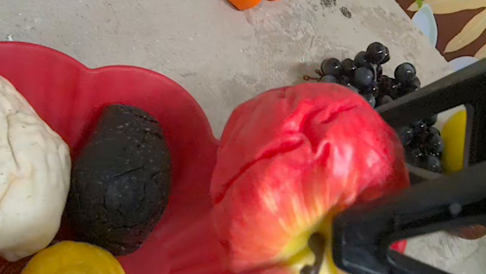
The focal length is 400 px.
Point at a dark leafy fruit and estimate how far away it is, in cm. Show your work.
Position in the image: (122, 163)
Endpoints: (72, 160), (168, 198)
Size in the image = √((168 - 72)² + (198 - 160)²) = 103 px
Actual size ≈ 5.5 cm
Depth = focal length · actual size / size in the image = 400 · 5.5 / 103 = 21.4 cm
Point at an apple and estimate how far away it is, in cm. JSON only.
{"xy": [310, 155], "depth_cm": 11.2}
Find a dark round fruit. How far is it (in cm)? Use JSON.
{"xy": [377, 51], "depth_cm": 39.7}
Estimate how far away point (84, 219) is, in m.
0.212
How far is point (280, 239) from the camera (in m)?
0.113
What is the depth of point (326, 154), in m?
0.110
